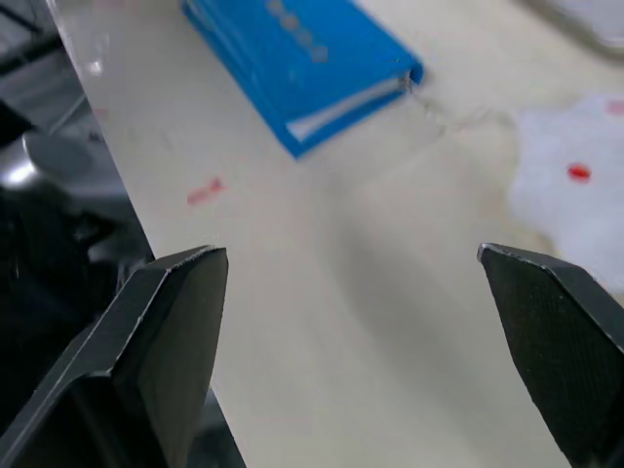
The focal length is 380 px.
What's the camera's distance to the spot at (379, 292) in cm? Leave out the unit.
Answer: 16.5
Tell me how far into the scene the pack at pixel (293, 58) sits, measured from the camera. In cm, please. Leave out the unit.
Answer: 20.5
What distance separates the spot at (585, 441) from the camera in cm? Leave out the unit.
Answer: 6.4
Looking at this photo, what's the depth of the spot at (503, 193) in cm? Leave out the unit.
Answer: 17.4
